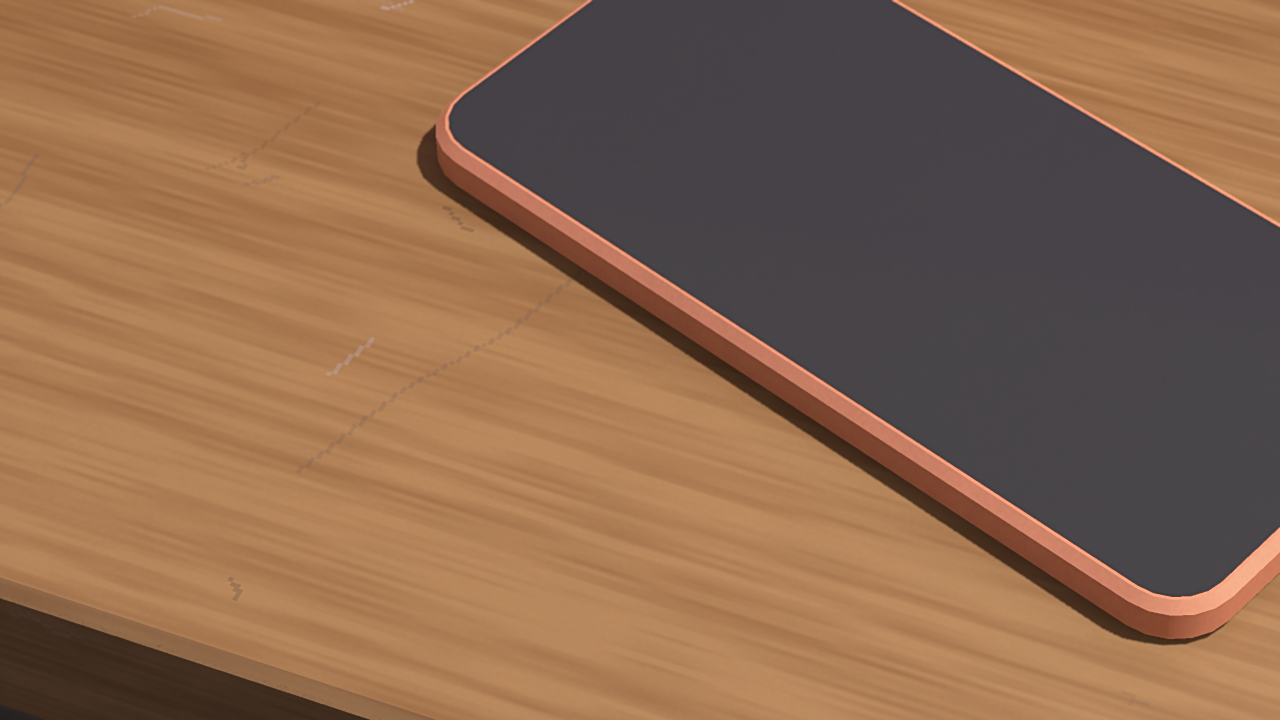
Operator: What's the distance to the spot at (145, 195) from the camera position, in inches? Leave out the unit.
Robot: 24.4
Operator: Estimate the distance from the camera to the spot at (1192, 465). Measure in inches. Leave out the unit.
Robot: 22.3
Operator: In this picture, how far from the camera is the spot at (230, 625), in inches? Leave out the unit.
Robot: 22.1
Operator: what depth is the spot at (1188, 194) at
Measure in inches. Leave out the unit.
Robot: 23.8
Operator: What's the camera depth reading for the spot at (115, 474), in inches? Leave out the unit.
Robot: 22.9
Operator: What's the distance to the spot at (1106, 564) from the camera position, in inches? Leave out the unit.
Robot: 21.9
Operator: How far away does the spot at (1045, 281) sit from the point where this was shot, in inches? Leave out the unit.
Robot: 23.3
